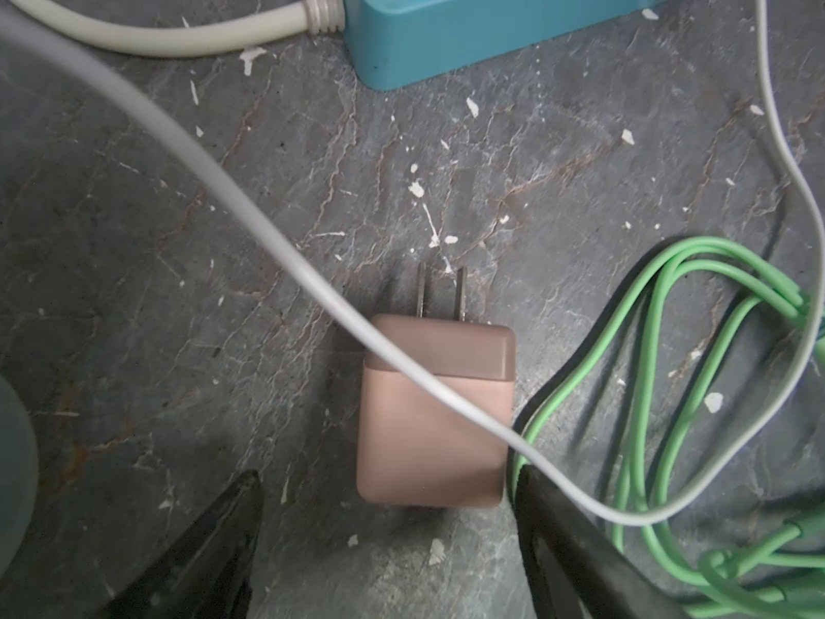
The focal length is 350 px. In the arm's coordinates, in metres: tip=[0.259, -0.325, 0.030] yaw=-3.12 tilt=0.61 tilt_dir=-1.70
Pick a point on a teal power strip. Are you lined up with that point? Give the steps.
Teal power strip: at (410, 39)
Spot straight below the gripper: (390, 491)
Offset right in the picture ≈ 0.006 m
Offset up in the picture ≈ 0.125 m
Picture right, in the arm's axes = (cos(yaw), sin(yaw)) = (cos(-3.12), sin(-3.12)) = (-1.000, -0.022)
Picture up, in the arm's axes = (-sin(yaw), cos(yaw)) = (0.022, -1.000)
Move = offset right * picture right + offset up * picture up = 0.006 * (-1.000, -0.022) + 0.125 * (0.022, -1.000) = (-0.003, -0.125) m
New position = tip + move = (0.259, -0.325) + (-0.003, -0.125) = (0.256, -0.450) m
Distance to move = sqrt((-0.003)^2 + (-0.125)^2) = 0.125 m
Lined up (within 0.02 m)? 0.125 >= 0.02, so no
